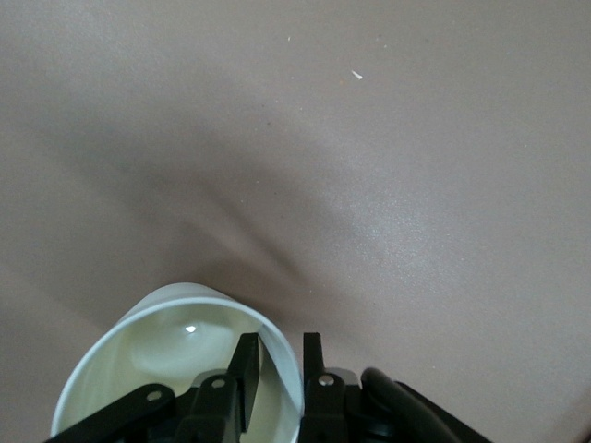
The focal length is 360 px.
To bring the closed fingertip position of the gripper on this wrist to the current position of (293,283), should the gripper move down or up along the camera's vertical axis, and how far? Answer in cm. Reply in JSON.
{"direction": "up", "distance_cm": 2.8}

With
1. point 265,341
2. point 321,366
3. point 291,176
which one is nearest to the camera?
point 321,366

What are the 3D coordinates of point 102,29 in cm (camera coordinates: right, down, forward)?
(-9.8, -9.7, 17.7)

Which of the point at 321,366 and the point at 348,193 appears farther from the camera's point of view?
the point at 348,193

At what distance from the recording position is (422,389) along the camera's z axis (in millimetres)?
194

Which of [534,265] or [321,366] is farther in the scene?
[534,265]

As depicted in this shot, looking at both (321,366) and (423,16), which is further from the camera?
(423,16)

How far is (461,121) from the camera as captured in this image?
0.601 ft

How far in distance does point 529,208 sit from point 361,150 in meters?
0.094

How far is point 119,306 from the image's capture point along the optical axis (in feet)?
0.617

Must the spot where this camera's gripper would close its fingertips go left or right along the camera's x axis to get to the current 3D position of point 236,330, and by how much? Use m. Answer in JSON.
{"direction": "left", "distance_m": 0.020}

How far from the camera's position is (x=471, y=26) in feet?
0.590

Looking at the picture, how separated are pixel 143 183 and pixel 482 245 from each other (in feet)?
0.591

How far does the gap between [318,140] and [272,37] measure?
5.6 cm

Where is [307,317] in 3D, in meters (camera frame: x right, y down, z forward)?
(0.005, 0.050, 0.190)

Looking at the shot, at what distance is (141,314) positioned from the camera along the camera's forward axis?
13.8 cm

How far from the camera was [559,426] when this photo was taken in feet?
0.646

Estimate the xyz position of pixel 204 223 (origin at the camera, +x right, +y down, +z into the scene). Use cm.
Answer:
(-4.8, 0.0, 18.5)

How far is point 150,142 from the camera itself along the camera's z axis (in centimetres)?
18.2

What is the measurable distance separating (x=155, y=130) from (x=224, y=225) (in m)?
0.060

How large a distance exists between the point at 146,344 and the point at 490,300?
179 mm

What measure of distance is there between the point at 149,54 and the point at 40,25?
5.5cm

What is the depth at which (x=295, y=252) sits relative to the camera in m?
0.187

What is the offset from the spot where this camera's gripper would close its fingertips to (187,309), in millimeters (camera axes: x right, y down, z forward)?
(-44, -17, 14)

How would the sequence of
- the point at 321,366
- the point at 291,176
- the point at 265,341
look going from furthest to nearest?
the point at 291,176
the point at 265,341
the point at 321,366

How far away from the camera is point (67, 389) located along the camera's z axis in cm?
12.8

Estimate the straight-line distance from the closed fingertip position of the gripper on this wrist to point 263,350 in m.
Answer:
0.005
